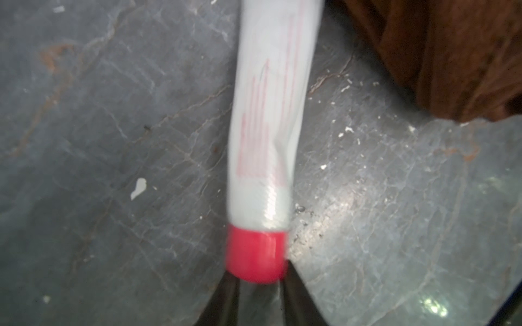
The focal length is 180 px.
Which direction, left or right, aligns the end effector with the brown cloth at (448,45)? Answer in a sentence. I'd say right.
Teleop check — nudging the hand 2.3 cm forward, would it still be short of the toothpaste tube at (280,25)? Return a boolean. true
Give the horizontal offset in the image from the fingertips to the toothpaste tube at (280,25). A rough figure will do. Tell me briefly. Around 1 cm right.
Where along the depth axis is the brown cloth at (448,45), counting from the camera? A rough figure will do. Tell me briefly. Maybe 7 cm.
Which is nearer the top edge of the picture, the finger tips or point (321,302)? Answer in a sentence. The finger tips are closer to the top edge than point (321,302).
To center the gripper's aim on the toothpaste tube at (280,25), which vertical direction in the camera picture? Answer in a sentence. Camera frame says up.
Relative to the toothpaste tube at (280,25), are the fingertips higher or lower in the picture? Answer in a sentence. In the picture, the fingertips appear lower than the toothpaste tube at (280,25).
